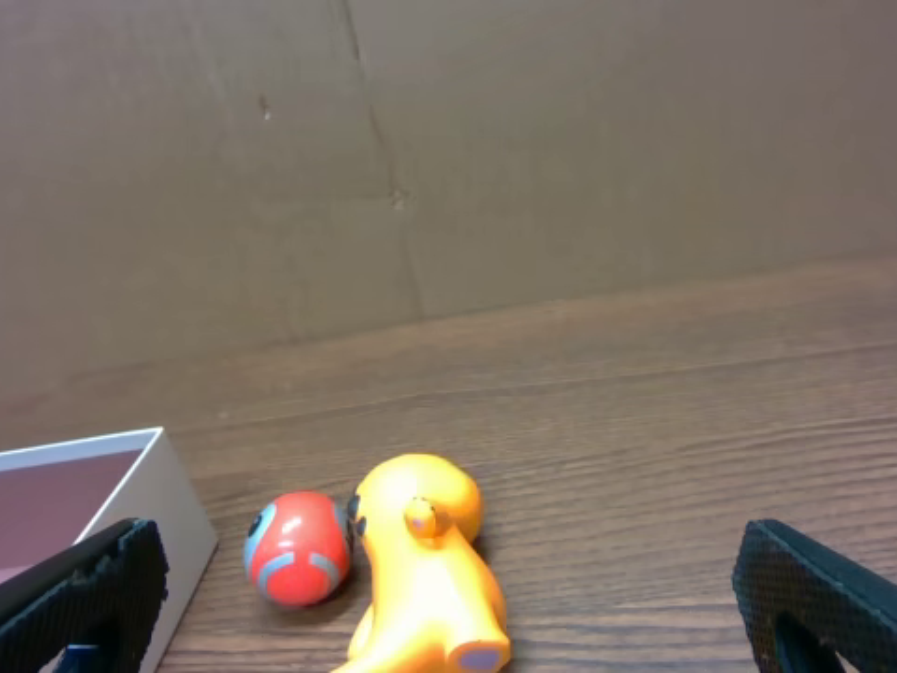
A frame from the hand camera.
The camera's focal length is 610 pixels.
the red ball aperture needed: 0.054 meters
lens-to-blue eye near (266,516) distance: 0.320 meters
